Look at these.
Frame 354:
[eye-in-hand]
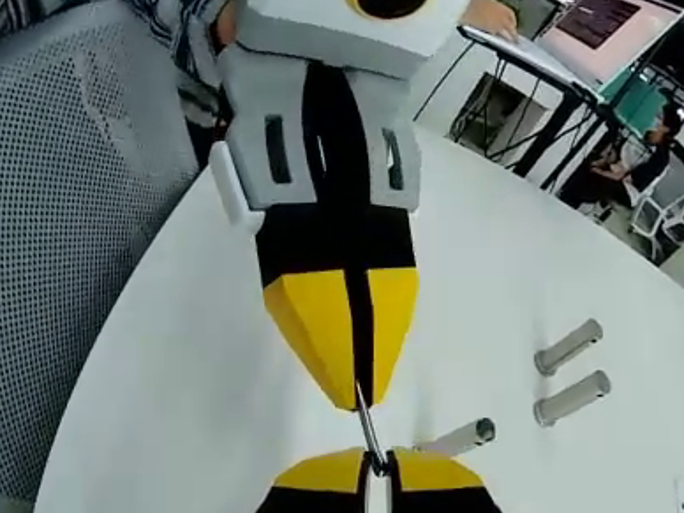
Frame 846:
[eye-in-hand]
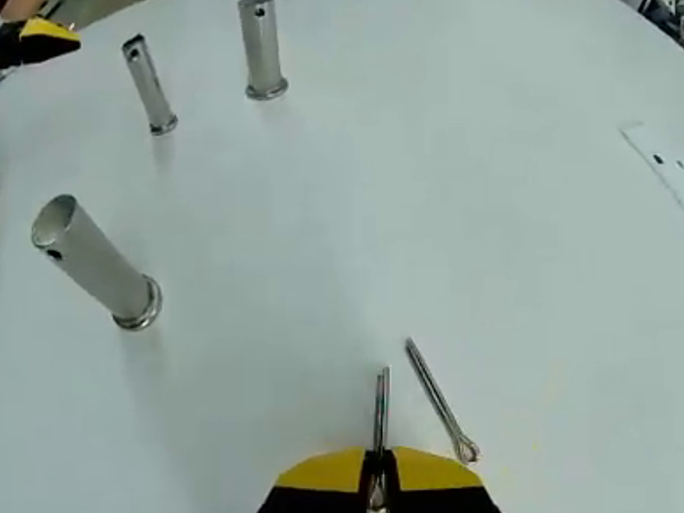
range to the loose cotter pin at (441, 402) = 13.3 centimeters
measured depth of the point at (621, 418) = 12.5 centimeters
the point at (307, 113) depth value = 21.6 centimeters
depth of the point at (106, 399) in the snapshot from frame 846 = 13.0 centimeters
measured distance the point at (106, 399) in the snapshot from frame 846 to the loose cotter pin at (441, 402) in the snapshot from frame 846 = 14.3 centimeters
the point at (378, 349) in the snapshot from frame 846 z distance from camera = 14.4 centimeters
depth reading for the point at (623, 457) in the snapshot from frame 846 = 11.5 centimeters
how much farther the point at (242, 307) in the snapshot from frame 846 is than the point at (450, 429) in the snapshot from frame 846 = 2.5 centimeters
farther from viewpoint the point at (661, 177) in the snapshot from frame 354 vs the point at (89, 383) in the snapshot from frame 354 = the point at (661, 177) in the snapshot from frame 354
